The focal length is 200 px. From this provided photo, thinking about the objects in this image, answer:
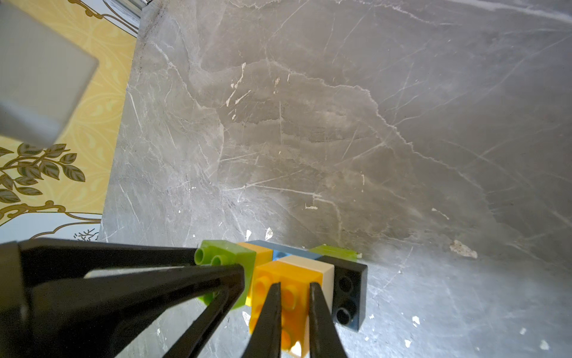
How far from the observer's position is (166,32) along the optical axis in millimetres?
349

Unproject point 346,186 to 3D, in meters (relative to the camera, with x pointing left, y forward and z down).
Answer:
(-0.044, 0.165, 0.005)

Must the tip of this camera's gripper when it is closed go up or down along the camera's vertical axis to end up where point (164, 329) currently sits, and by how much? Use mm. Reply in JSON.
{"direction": "down", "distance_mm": 124}

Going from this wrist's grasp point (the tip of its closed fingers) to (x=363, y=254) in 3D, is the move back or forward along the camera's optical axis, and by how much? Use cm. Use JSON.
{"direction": "forward", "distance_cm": 5.8}

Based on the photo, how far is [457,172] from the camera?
0.133 meters

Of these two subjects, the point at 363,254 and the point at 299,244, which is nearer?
the point at 363,254

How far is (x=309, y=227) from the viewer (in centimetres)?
17.6

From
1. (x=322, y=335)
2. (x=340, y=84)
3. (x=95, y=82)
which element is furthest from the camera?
(x=95, y=82)

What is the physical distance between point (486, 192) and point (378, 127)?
0.078 meters

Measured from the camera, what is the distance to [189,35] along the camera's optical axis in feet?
1.032

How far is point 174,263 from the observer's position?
0.118 meters

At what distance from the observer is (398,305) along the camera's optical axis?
14.0cm

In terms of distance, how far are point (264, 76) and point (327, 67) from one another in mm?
74

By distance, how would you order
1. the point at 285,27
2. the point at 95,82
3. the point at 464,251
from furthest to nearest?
1. the point at 95,82
2. the point at 285,27
3. the point at 464,251

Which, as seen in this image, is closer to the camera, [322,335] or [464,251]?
[322,335]

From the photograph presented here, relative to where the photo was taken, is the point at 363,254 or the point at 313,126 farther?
the point at 313,126

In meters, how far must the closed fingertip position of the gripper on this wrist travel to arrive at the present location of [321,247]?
0.067

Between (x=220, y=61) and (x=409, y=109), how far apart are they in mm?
239

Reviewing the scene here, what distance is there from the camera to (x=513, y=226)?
4.64 inches

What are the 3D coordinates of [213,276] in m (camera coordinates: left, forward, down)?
(0.036, 0.090, 0.041)

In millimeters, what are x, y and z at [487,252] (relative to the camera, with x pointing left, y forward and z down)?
(-118, 122, 41)

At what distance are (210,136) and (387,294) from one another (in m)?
0.244

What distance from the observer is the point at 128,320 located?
0.193 feet

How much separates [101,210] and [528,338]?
690 millimetres

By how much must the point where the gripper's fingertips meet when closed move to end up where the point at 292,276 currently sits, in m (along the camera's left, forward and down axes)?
(0.001, -0.007, -0.011)

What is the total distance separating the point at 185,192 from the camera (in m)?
0.269

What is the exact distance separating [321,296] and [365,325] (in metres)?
0.096
